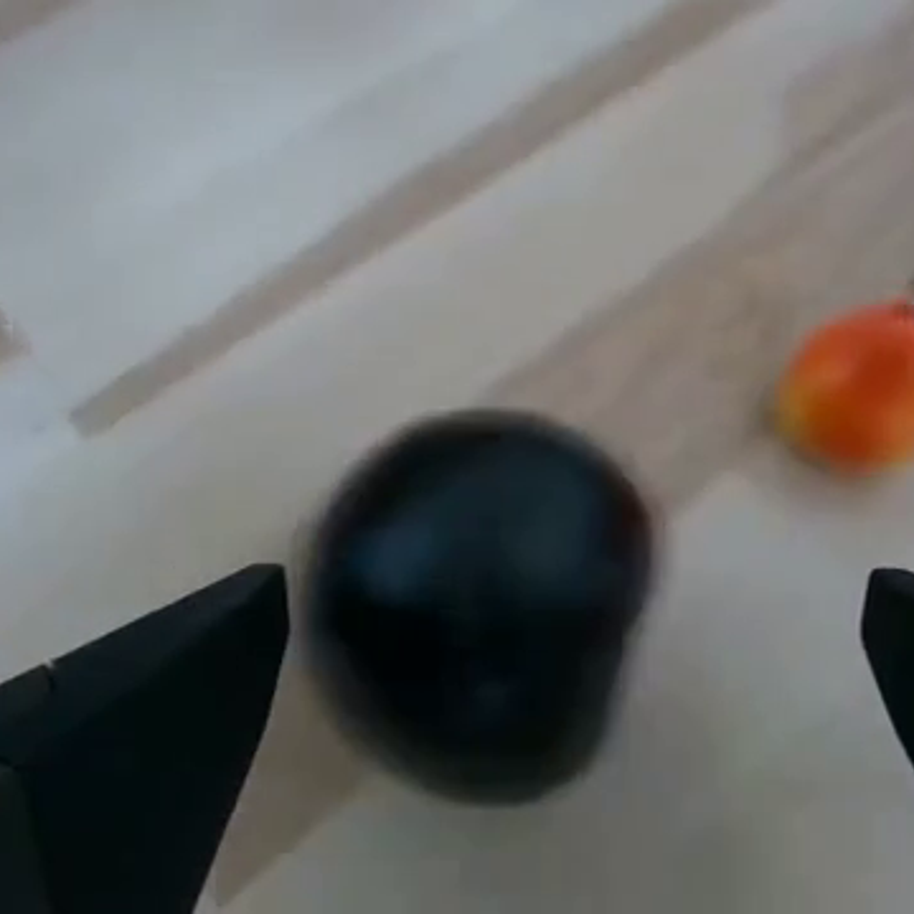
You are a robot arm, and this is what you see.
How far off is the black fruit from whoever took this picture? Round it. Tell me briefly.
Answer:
It's 11 cm away.
